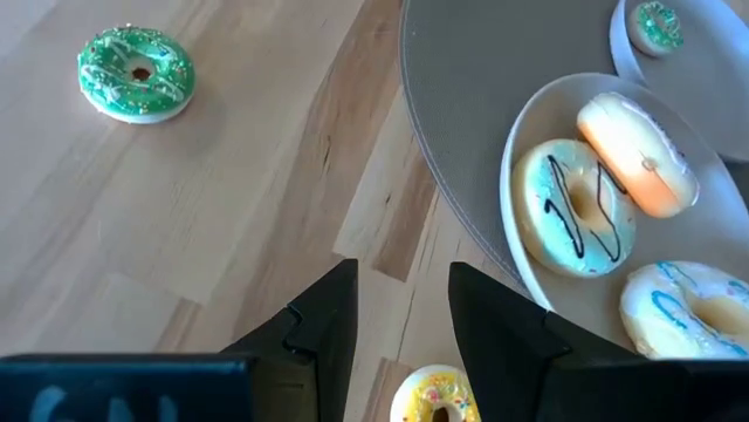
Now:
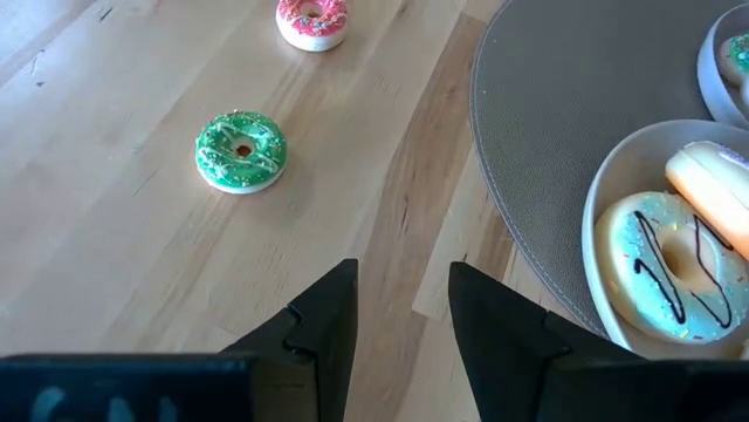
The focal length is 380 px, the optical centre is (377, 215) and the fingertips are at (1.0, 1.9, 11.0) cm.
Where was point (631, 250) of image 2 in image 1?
[543, 191]
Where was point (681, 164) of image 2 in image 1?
[591, 113]
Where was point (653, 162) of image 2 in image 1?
[566, 111]
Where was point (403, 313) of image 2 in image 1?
[322, 255]
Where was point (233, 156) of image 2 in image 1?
[127, 78]
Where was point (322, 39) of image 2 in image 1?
out of view
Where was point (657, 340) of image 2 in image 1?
[559, 275]
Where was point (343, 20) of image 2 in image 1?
out of view
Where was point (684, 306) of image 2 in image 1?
[583, 242]
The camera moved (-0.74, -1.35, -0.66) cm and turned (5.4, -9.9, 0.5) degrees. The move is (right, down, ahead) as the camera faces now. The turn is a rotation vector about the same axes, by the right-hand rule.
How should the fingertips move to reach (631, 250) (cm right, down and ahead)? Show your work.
Same point in image 1: (543, 191)
Lens distortion: small
Corrected for the turn = (543, 191) rotated by (-5.4, 9.9, -0.5) degrees = (628, 224)
Parallax in y = 224 - 250 = -26 px
Pixels from centre = 224 - 215 = 9 px
Depth = (focal length * move down - pixels from centre * move ahead) / parallax = (380 * (-1.35) - 9 * (-0.66)) / (-26) = (-513 - (-5.94)) / (-26) = -507.06 / (-26) = 19.5 cm
Right of the camera ~ 13.2 cm
Down from the camera ~ 1.8 cm
From the fingertips = (right, down, depth) - fingertips = (13.2, 1.8, 19.5) - (1.0, 1.9, 11.0) = (12.2, -0.1, 8.5) cm
Between the fingers? no
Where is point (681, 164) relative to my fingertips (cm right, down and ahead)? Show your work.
Same point in image 1: (591, 113)
Lens distortion: small
Corrected for the turn = (591, 113) rotated by (-5.4, 9.9, -0.5) degrees = (681, 138)
Parallax in y = 138 - 164 = -26 px
Pixels from centre = 138 - 215 = -77 px
Depth = (focal length * move down - pixels from centre * move ahead) / parallax = (380 * (-1.35) - (-77) * (-0.66)) / (-26) = (-513 - 50.82) / (-26) = -563.82 / (-26) = 21.7 cm
Right of the camera ~ 17.6 cm
Down from the camera ~ -3.0 cm
From the fingertips = (right, down, depth) - fingertips = (17.6, -3.0, 21.7) - (1.0, 1.9, 11.0) = (16.6, -4.9, 10.7) cm
Between the fingers? no
